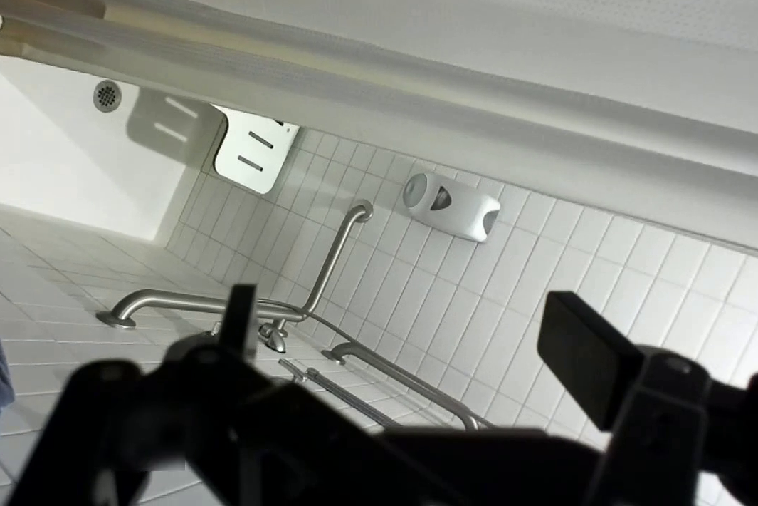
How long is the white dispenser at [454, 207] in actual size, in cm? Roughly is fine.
27 centimeters
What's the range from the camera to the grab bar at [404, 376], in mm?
1367 millimeters
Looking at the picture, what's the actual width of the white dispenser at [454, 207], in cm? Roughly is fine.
14 centimeters
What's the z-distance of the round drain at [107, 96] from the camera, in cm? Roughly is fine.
173 centimeters
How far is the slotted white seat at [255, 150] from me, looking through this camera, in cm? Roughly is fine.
171 centimeters
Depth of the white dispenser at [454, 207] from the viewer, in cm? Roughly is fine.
144 centimeters
